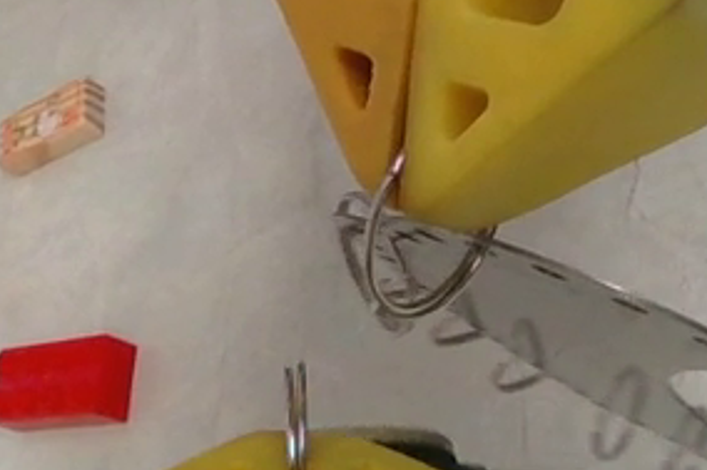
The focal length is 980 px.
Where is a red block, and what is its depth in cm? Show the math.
Position in the image: (70, 381)
Edge pixels: (58, 342), (64, 426)
Apparent size = sqrt((64 - 58)^2 + (426 - 342)^2) = 84 px
Actual size: about 3.4 cm
Depth = focal length * actual size / apparent size = 980 * 3.4 / 84 = 39.7 cm
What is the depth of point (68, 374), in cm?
39.1
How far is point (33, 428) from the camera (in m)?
0.414
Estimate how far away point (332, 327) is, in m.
0.354
